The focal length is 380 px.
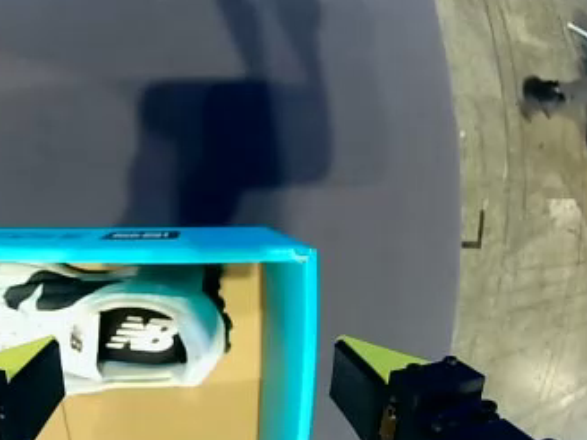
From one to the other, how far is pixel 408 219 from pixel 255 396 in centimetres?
24.5

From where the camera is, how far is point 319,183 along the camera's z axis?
1.215ft

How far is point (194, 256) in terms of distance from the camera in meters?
0.206

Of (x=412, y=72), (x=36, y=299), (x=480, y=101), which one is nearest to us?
(x=36, y=299)

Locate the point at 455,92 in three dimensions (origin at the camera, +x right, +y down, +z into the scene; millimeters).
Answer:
(655, -472, 1326)

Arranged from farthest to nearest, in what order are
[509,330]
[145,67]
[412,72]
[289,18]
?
1. [509,330]
2. [412,72]
3. [289,18]
4. [145,67]

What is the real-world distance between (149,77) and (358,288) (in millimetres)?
297

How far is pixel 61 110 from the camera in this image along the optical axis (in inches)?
11.84

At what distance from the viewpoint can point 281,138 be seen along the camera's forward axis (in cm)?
35.8

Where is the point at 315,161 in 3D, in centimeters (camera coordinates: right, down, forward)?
(2.3, -5.6, 36.8)

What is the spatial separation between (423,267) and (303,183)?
0.557ft

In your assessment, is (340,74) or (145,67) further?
(340,74)

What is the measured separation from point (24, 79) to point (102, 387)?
11.90 inches

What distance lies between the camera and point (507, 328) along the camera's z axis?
4.881ft

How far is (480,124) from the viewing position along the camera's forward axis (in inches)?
53.88

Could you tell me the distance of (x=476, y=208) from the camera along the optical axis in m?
1.381

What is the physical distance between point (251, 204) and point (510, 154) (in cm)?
148.4

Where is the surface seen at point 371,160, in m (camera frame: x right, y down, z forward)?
(0.082, -0.060, 0.384)

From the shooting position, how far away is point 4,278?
244 millimetres

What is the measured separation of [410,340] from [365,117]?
0.252 m

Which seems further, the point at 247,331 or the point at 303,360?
the point at 247,331

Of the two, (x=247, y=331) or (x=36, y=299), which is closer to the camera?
(x=36, y=299)

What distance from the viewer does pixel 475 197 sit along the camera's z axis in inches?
54.13
